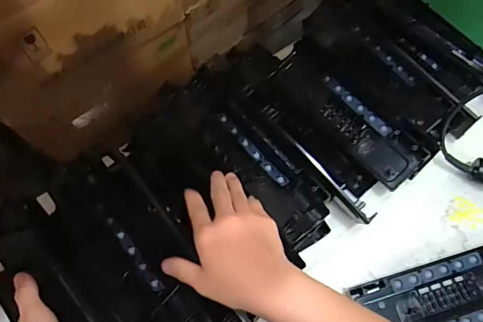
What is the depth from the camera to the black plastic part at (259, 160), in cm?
50.7
